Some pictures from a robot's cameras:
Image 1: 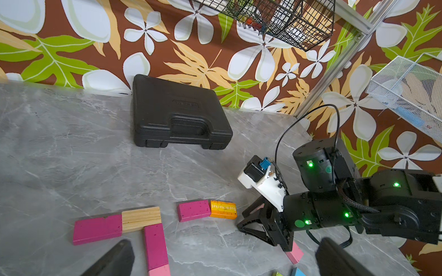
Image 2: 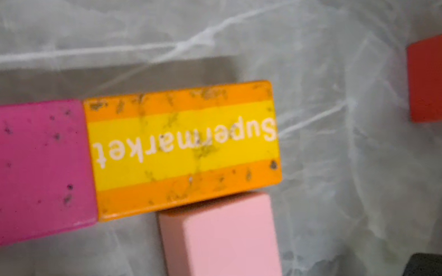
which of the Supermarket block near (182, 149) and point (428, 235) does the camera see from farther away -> point (428, 235)
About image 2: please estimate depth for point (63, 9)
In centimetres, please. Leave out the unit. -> 9.7
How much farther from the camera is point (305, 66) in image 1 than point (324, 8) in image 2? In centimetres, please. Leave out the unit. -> 57.5
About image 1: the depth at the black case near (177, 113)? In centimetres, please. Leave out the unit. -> 44.3
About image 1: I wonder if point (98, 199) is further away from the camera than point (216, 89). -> no
